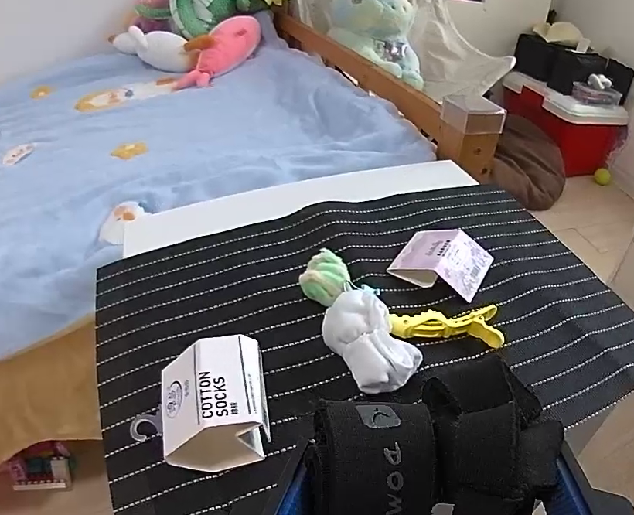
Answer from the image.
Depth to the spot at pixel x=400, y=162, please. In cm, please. Around 61.2 centimetres.
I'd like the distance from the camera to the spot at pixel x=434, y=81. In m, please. It's 1.402 metres away.
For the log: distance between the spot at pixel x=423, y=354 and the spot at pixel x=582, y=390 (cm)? I'd say 12.0 centimetres.
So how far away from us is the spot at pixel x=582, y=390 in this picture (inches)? 11.5 inches, roughly.
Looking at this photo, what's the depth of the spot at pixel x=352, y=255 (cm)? Approximately 40.6 centimetres.
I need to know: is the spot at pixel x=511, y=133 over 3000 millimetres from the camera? nope
